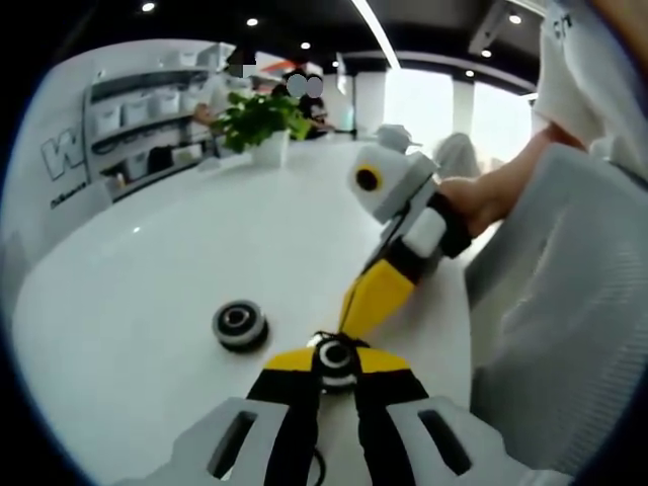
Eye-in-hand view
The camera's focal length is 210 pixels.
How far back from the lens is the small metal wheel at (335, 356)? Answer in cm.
The depth is 12.1 centimeters.

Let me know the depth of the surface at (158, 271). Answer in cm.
That's 21.1 centimeters.

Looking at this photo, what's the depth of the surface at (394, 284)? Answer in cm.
Close to 12.1 centimeters.

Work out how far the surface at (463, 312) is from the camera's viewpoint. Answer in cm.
Depth: 16.6 centimeters.

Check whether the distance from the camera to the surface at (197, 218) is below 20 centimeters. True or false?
False

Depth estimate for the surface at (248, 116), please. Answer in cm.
About 58.8 centimeters.

